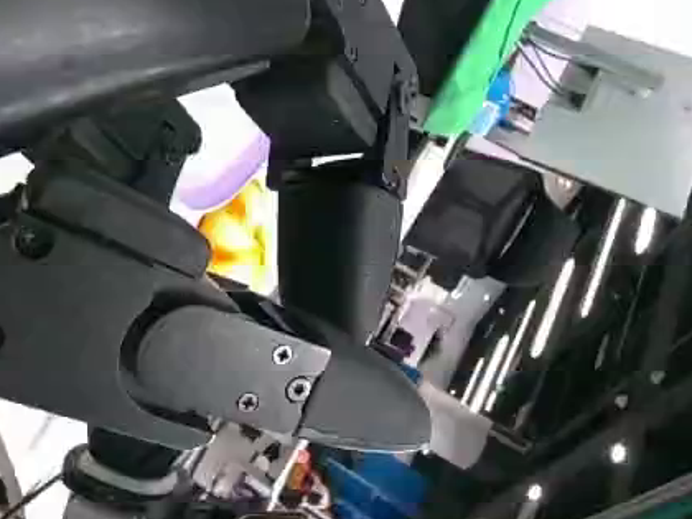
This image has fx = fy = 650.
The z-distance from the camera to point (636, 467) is 459.1 cm.
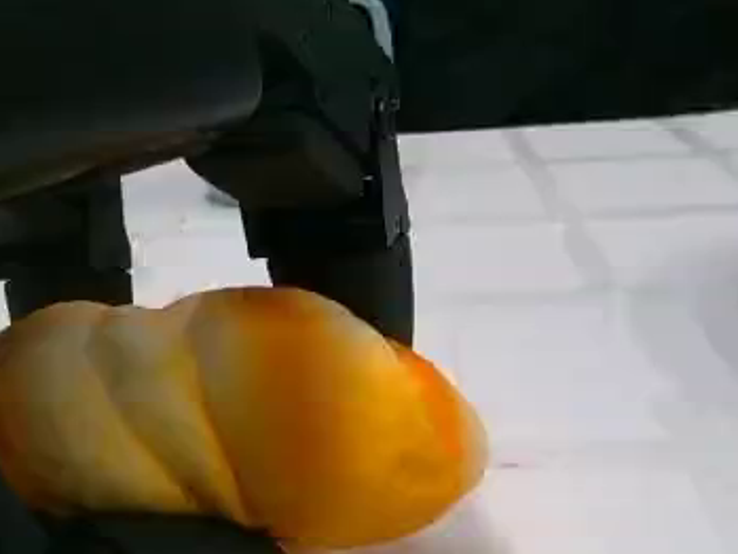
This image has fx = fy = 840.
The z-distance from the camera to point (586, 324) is 28.0 cm.
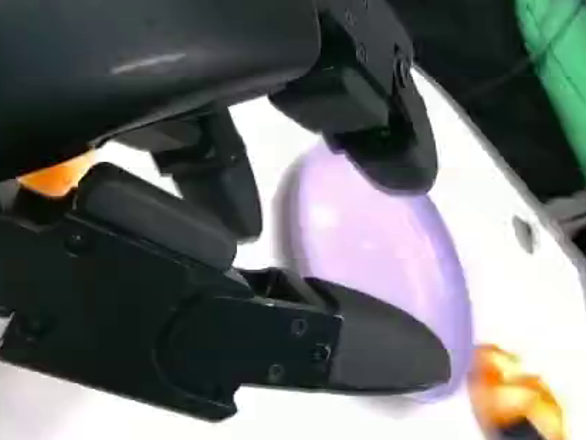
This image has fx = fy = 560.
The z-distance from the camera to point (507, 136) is 95.7 cm.
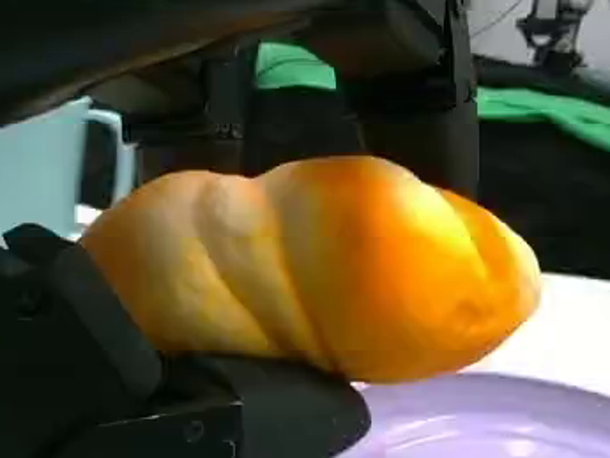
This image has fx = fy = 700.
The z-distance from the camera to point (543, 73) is 111.9 cm.
